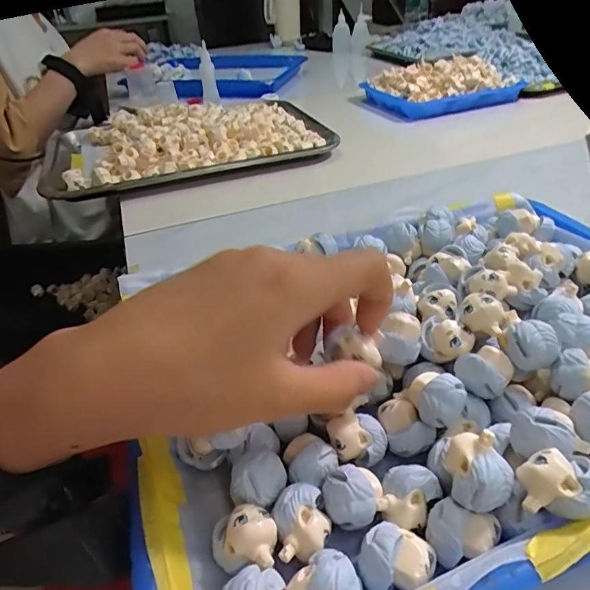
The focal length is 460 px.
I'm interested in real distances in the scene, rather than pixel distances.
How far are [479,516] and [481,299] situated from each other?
0.329 ft

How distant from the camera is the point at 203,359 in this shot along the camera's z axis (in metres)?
0.156

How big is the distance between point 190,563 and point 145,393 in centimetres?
7.3

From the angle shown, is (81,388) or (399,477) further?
(399,477)

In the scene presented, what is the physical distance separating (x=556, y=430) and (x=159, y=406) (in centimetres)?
15.2

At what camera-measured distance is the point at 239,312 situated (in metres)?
0.163

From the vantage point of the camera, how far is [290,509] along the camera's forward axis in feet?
0.593

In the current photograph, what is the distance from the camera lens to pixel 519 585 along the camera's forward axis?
0.495ft

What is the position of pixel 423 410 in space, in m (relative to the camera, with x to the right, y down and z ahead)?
(0.057, 0.052, 0.204)

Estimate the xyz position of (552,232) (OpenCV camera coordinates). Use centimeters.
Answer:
(19.1, -4.6, 34.0)

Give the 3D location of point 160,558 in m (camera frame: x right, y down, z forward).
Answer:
(-0.049, 0.096, 0.166)

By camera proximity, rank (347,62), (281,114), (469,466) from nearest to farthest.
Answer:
(469,466), (281,114), (347,62)

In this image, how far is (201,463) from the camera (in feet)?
0.693

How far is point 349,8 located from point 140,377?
116.0 cm

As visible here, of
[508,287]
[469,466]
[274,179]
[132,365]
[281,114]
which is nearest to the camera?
[132,365]

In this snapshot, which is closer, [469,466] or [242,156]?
[469,466]

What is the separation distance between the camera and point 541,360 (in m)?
0.210

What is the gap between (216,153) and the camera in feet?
1.754

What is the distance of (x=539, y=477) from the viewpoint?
166 millimetres

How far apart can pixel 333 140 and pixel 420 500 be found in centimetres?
45.7

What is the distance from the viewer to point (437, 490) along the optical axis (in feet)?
0.608

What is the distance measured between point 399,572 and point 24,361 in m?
0.158

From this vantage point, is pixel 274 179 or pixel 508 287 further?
pixel 274 179
